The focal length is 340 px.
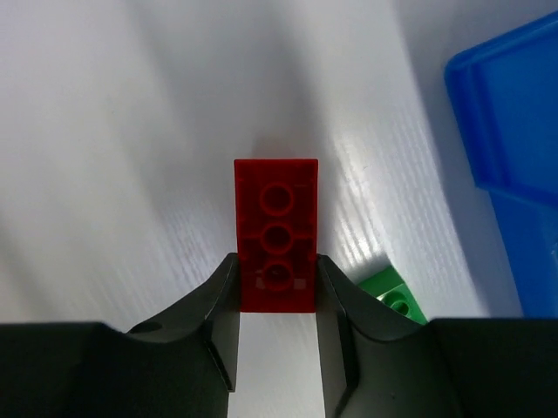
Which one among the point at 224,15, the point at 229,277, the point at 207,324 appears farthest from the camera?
the point at 224,15

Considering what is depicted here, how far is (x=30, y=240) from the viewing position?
0.159m

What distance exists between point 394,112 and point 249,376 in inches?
5.69

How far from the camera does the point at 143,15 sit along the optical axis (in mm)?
138

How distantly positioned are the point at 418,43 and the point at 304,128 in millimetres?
58

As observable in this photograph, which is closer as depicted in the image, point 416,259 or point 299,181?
point 299,181

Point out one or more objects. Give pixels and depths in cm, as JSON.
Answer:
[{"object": "small green brick", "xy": [392, 293], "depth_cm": 14.4}, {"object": "red brick", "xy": [275, 236], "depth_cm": 13.9}]

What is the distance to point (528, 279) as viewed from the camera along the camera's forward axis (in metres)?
0.144

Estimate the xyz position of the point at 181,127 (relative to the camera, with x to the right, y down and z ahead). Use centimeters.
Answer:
(-4.5, -3.7, 14.8)

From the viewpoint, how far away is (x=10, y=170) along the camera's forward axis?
0.152 m

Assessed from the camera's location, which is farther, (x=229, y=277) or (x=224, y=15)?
(x=224, y=15)

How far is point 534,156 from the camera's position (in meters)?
0.108

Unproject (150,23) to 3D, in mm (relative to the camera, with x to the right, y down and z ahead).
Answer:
(-55, -77, 139)

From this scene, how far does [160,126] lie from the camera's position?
148 mm

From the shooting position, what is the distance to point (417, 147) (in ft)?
0.487

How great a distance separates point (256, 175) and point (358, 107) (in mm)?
53

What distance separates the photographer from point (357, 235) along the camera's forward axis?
0.157 m

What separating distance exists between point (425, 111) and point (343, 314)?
10.2 centimetres
